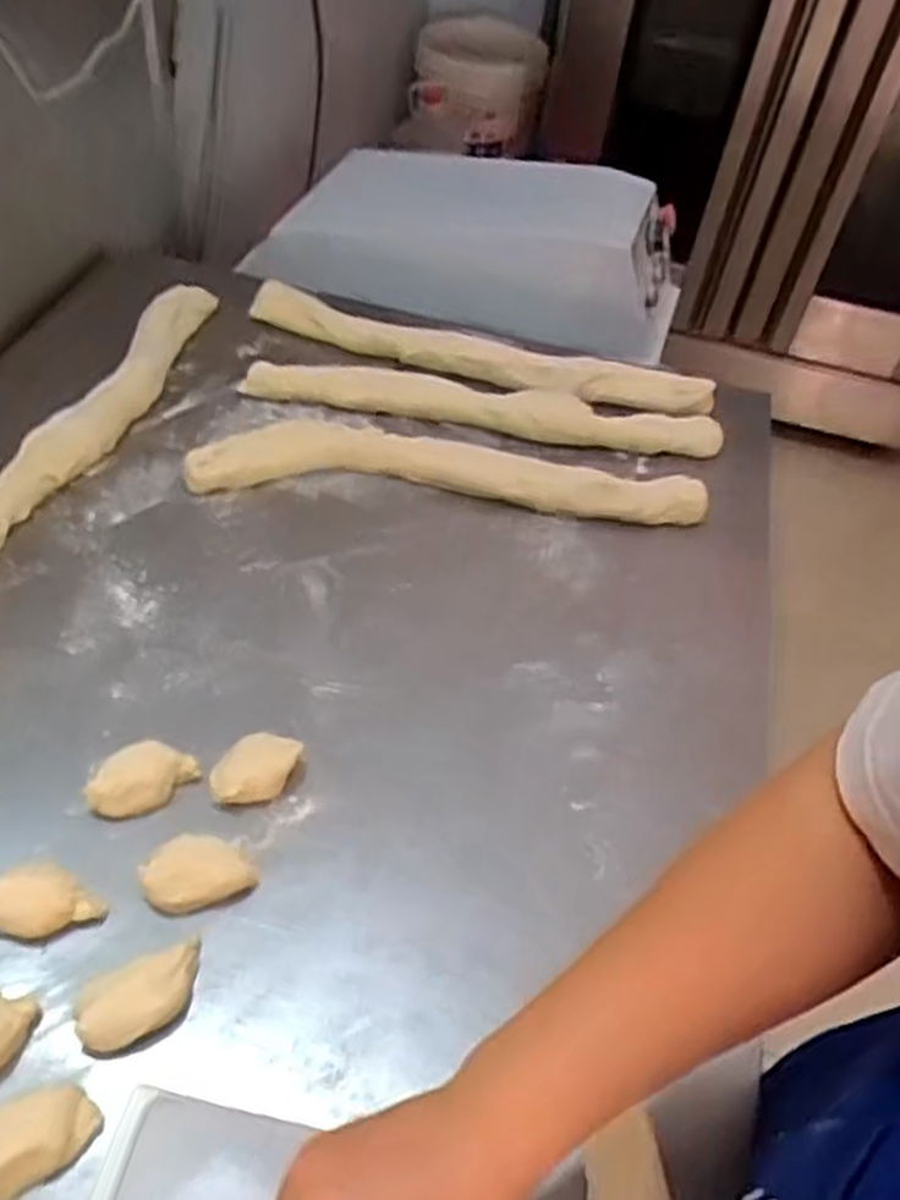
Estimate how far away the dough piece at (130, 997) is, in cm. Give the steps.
Endpoints: (75, 1030), (198, 971)
Real size ≈ 7.9 cm
Size in pixels = √((198 − 75)² + (1030 − 971)²) = 136 px
Focal length ≈ 940 px
Distance from the camera = focal length × real size ÷ size in pixels = 940 × 7.9 ÷ 136 = 54.6 cm
